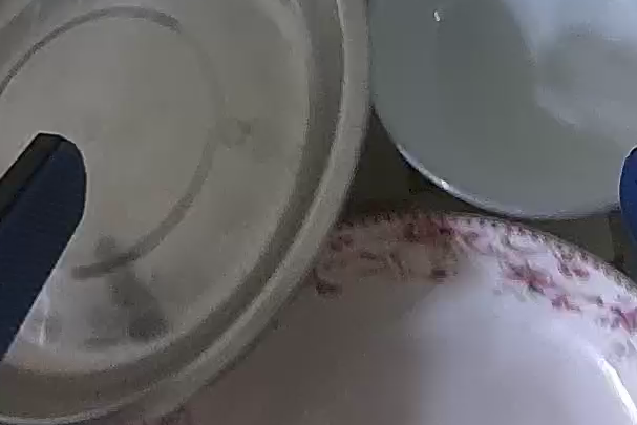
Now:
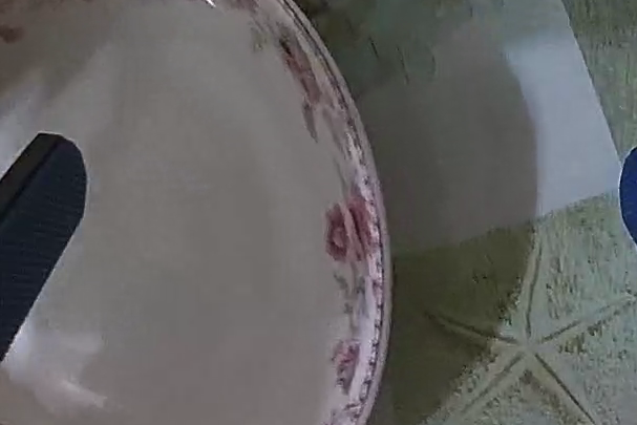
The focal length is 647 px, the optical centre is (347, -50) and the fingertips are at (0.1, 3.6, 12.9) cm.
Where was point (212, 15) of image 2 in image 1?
[574, 325]
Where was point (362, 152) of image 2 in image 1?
out of view
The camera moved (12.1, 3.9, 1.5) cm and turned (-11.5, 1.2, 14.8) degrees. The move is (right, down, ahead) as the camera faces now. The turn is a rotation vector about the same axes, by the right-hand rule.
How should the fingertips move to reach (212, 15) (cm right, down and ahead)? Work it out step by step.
Match in image 1: (574, 325)
Lens distortion: too large to triangulate
Estimated depth ≈ 16.4 cm
Right of the camera = (x - centre x) × depth / focal length = (212 - 347) × 16.4 / 647 = -3.4 cm
Down from the camera = (y - centre y) × depth / focal length = (15 - (-50)) × 16.4 / 647 = 1.6 cm
Offset = (right, down, depth) - fingertips = (-3.4, 1.6, 16.4) - (0.1, 3.6, 12.9) = (-3.5, -2.0, 3.5) cm
Would closing now pinch that exact spot? no
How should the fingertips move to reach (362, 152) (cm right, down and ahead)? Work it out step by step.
Match in image 1: out of view, so can't triangulate
Estimated depth ≈ 11.9 cm
Right of the camera = (x - centre x) × depth / focal length = (362 - 347) × 11.9 / 647 = 0.3 cm
Down from the camera = (y - centre y) × depth / focal length = (152 - (-50)) × 11.9 / 647 = 3.7 cm
Offset = (right, down, depth) - fingertips = (0.3, 3.7, 11.9) - (0.1, 3.6, 12.9) = (0.2, 0.1, -1.0) cm
Would closing now pinch that exact spot? yes
